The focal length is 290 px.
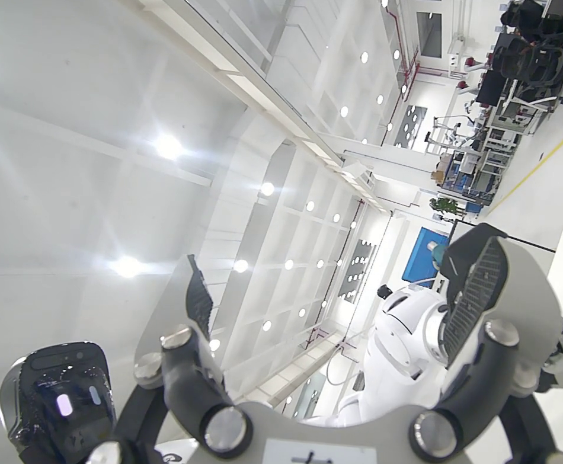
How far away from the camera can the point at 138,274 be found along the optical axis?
12.807 ft

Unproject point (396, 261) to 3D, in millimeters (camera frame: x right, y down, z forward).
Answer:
(2798, 675, 6459)

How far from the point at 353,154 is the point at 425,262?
440.0cm

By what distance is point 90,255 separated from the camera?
134.53 inches

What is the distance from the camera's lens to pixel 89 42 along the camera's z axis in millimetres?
2858

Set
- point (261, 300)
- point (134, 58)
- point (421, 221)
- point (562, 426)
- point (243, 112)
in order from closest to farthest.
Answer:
point (562, 426), point (134, 58), point (243, 112), point (261, 300), point (421, 221)

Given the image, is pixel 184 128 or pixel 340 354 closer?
pixel 184 128

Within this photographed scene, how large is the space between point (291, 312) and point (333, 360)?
183.3 cm

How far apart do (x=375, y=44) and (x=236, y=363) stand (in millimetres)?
7003

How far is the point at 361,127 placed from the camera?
608.8 centimetres

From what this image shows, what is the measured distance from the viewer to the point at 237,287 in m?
4.895

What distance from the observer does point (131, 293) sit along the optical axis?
3.883 meters

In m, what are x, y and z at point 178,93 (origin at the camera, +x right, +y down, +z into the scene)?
(-1.231, -1.701, 3.593)

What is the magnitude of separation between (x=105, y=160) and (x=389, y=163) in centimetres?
467.5

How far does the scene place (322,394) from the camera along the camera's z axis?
659.4 centimetres

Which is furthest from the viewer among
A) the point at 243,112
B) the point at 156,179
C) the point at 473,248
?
the point at 243,112

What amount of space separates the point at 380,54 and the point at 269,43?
289.9 centimetres

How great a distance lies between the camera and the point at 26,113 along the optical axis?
2683 mm

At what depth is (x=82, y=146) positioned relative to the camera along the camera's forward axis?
3.069m

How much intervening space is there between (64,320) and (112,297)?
548mm

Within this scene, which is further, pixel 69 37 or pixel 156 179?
pixel 156 179

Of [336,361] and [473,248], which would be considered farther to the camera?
[336,361]

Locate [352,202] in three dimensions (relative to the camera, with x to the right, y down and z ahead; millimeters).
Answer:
(1812, -773, 6881)
